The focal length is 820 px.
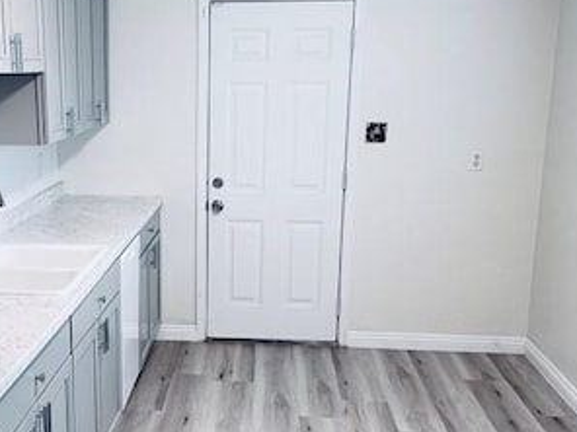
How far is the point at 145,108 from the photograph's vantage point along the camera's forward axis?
16.5 feet

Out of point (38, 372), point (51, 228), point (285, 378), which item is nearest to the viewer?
point (38, 372)

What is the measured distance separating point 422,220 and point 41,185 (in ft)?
7.51

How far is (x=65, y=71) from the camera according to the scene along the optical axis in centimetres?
379

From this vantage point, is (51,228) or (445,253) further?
(445,253)

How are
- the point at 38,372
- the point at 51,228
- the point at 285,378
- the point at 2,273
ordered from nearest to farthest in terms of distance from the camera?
the point at 38,372, the point at 2,273, the point at 51,228, the point at 285,378

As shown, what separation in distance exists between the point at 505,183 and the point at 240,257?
1.63 metres

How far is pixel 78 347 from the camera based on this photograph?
2.86 meters

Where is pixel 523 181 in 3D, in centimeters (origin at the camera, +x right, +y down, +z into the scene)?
(136, -19, 513)

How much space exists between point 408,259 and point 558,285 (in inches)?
34.3

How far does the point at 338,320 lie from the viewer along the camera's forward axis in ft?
17.4

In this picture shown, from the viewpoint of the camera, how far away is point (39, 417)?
2320 mm

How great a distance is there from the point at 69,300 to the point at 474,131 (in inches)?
123

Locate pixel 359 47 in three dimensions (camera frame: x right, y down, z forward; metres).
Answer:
(0.40, -0.97, 5.00)

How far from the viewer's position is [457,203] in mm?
5157

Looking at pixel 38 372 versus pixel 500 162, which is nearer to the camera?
pixel 38 372

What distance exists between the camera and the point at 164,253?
518 centimetres

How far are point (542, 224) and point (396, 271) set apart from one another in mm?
869

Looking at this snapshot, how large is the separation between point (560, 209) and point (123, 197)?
2507mm

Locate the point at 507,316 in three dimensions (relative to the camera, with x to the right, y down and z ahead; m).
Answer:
(1.33, 0.63, 5.28)

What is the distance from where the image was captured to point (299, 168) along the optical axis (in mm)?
5113

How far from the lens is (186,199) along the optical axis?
5123 mm

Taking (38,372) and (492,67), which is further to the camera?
(492,67)
